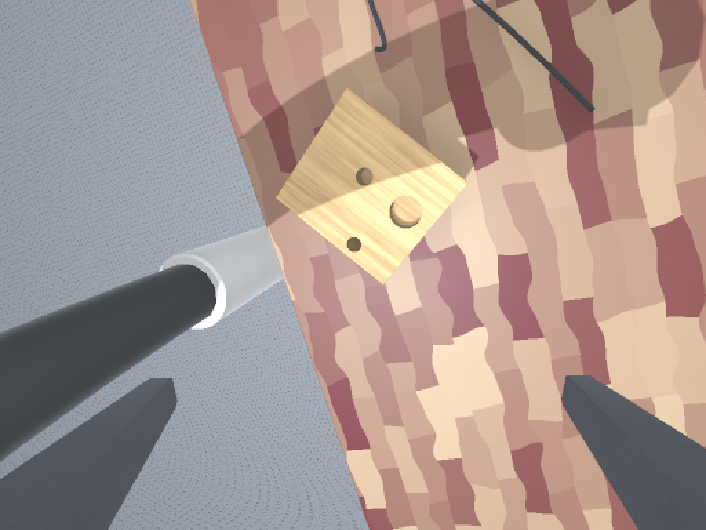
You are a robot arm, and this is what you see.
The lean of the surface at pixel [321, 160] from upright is 90°.
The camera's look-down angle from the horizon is 70°.
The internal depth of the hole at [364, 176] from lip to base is 2 cm.
